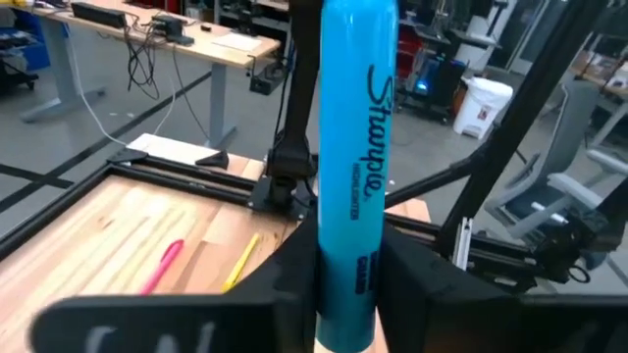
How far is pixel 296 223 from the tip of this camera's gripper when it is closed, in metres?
0.562

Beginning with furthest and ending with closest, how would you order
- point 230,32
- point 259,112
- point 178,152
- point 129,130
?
point 259,112, point 129,130, point 230,32, point 178,152

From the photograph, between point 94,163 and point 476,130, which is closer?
point 94,163

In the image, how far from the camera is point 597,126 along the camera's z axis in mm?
3923

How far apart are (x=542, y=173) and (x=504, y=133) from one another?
3.782 feet

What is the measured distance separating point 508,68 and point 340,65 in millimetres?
4797

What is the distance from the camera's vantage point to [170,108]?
8.959ft

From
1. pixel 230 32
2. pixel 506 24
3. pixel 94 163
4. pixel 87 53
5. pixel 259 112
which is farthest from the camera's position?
pixel 506 24

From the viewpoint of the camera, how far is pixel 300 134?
58.4cm

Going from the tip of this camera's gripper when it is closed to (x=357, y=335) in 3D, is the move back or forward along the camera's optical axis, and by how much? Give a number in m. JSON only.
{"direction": "back", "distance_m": 0.022}

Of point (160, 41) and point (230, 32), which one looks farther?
point (230, 32)

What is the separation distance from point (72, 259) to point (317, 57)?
0.497 meters

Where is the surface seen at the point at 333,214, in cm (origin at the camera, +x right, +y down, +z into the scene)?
(0.4, 0.9, 7.9)

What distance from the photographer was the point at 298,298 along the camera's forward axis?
0.190 ft

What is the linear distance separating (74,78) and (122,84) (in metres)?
0.550

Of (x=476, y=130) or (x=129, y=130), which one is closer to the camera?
(x=129, y=130)

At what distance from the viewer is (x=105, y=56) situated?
11.055ft

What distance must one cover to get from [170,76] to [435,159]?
2.734 m

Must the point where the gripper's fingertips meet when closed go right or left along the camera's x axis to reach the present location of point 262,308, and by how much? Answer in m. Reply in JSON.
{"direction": "left", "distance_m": 0.016}

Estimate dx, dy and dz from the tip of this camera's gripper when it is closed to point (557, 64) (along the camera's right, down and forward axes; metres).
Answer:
(0.336, -0.184, 0.341)

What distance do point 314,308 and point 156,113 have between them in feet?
9.639

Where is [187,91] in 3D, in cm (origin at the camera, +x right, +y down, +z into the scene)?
(-123.6, -84.3, 304.4)

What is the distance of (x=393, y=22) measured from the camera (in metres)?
0.068

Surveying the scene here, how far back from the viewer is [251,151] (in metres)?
2.371

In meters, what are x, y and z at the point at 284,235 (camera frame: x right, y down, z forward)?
(-0.064, 0.112, 0.629)

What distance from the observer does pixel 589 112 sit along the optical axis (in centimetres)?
145.8

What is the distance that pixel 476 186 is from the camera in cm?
58.7
